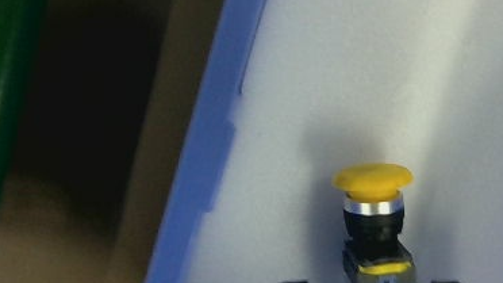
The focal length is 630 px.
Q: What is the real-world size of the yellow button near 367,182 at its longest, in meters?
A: 0.036
